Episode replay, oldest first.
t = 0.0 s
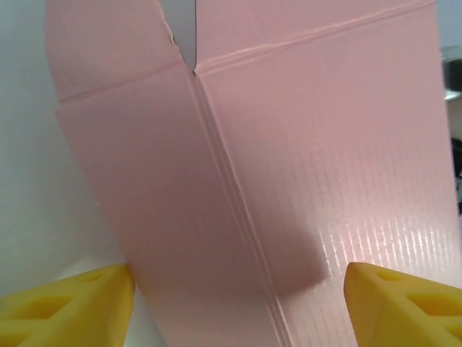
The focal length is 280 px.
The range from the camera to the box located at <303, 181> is 94 millimetres.
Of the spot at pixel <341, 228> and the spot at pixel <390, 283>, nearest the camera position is the spot at pixel <390, 283>.
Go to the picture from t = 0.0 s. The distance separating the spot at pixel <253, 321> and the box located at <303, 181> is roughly 52 millimetres.
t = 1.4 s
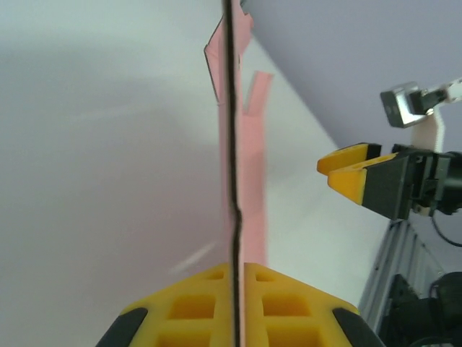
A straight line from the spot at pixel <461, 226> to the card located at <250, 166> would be 570 millimetres long.
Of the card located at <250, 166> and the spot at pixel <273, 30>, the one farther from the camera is the spot at pixel <273, 30>.
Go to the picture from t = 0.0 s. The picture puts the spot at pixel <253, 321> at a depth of 99 millimetres.
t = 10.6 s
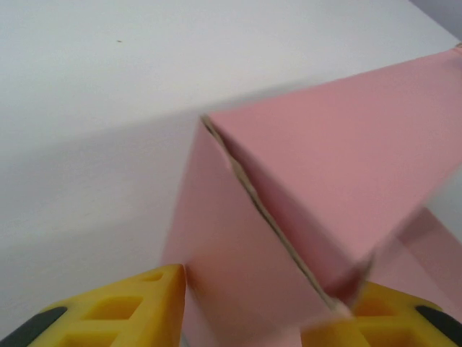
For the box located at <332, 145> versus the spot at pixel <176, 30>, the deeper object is the spot at pixel <176, 30>.
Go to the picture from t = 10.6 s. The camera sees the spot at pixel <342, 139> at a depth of 70 millimetres.
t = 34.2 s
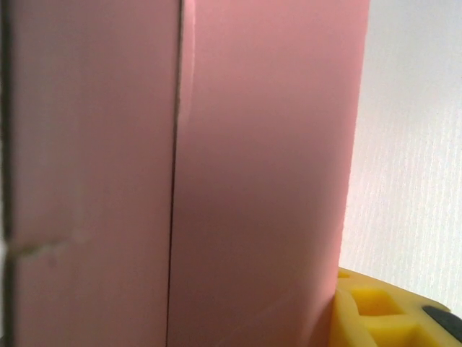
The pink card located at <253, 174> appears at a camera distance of 56 millimetres.
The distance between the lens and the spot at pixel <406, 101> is 180 millimetres.
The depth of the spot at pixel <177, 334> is 58 millimetres.
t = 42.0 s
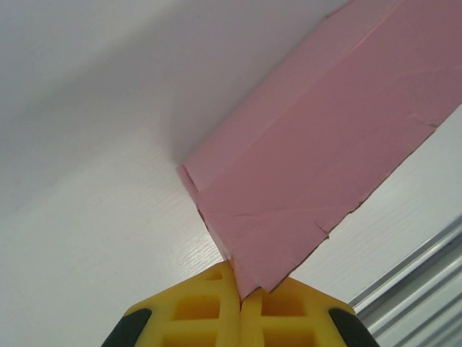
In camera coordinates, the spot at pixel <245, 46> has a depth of 190 millimetres.
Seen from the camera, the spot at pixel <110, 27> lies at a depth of 171 millimetres.
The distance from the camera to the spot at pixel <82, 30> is 168 millimetres.
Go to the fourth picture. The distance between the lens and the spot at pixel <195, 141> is 54 millimetres.
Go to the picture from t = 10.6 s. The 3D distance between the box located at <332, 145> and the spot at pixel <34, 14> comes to 233 millimetres.
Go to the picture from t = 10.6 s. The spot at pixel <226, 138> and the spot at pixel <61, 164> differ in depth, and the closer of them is the spot at pixel <226, 138>.
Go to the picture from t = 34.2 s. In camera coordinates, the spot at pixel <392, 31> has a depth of 189 millimetres.
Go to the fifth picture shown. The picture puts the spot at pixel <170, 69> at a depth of 183 millimetres.
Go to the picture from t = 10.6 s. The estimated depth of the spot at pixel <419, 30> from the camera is 452 millimetres.
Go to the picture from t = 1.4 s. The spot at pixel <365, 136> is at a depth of 678 millimetres.
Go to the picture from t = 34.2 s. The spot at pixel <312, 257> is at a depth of 60 millimetres.
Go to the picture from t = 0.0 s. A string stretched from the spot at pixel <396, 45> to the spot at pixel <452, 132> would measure 118 millimetres.
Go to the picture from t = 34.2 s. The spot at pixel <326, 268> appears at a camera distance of 61 millimetres.
